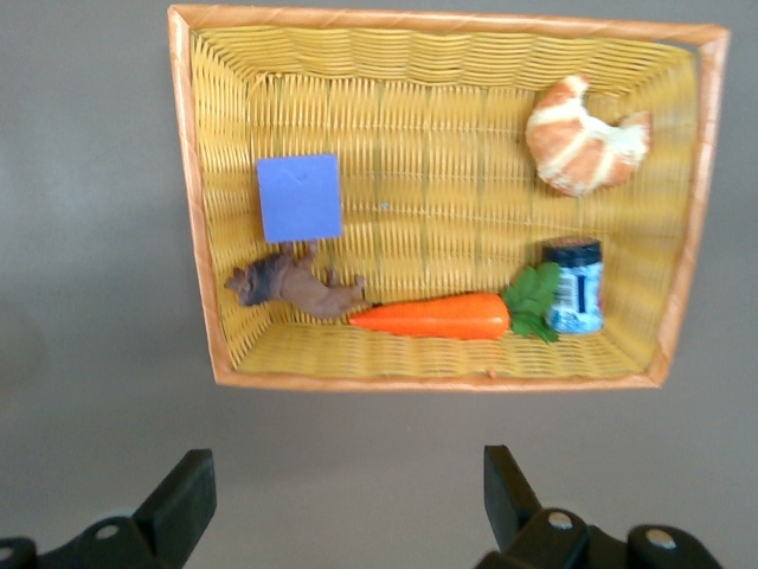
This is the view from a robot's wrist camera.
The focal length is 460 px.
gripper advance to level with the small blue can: 0.23 meters.
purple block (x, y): <301, 198>
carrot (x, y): <431, 317>
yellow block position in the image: Not in view.
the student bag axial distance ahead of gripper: Can't see any student bag.
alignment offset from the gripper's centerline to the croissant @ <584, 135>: 0.17 meters to the right, 0.15 meters up.
